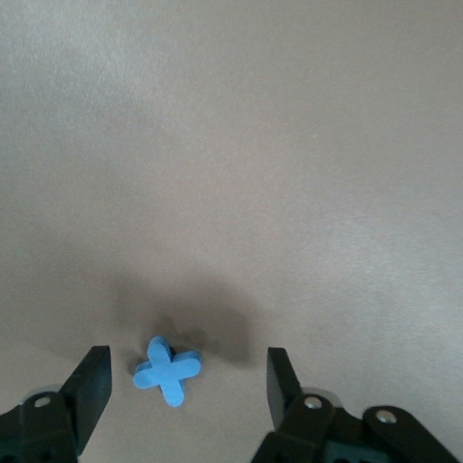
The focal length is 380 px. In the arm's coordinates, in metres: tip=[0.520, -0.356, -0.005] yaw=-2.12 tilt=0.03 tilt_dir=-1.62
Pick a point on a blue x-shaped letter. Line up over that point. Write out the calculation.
Blue x-shaped letter: pixel (167, 370)
Going straight down, the gripper lands at: (187, 376)
Error right in the image ≈ -0.009 m
Error up in the image ≈ 0.005 m
Image right, in the arm's axes = (cos(yaw), sin(yaw)) = (cos(-2.12), sin(-2.12)) = (-0.522, -0.853)
Image up, in the arm's axes = (-sin(yaw), cos(yaw)) = (0.853, -0.522)
Move = error right × image right + error up × image up = -0.009 × (-0.522, -0.853) + 0.005 × (0.853, -0.522) = (0.009, 0.005) m
Target = tip + move = (0.520, -0.356) + (0.009, 0.005) = (0.529, -0.351) m
Length of the move = √(0.009² + 0.005²) = 0.010 m
Lined up already (within 0.02 m)? 0.010 < 0.02, so yes
